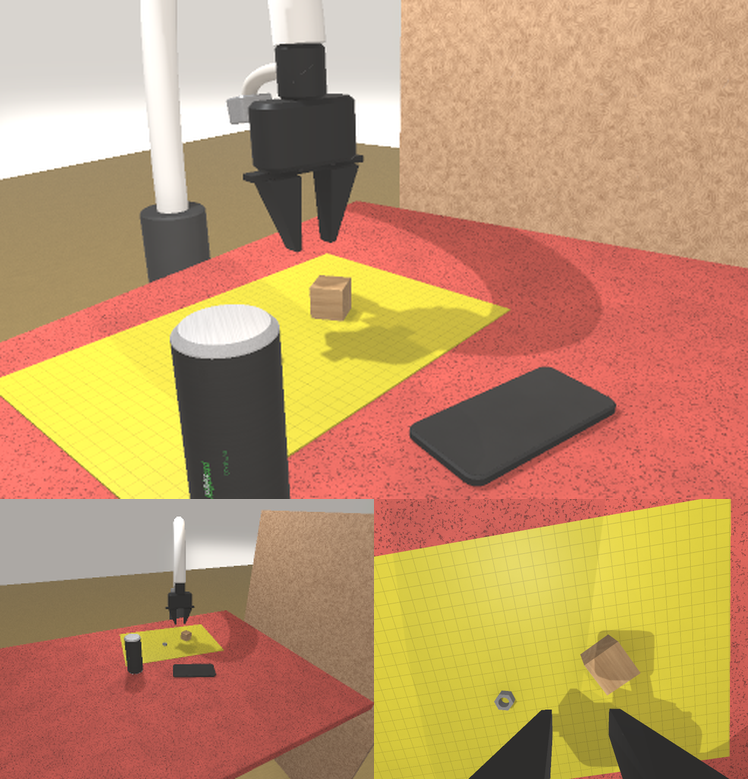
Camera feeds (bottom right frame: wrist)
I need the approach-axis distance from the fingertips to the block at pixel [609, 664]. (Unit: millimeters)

About 48 mm.

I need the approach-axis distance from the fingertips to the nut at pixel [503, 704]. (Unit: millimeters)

About 77 mm.

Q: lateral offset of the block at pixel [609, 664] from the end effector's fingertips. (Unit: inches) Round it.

1 in to the right.

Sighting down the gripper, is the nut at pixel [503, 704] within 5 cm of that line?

No.

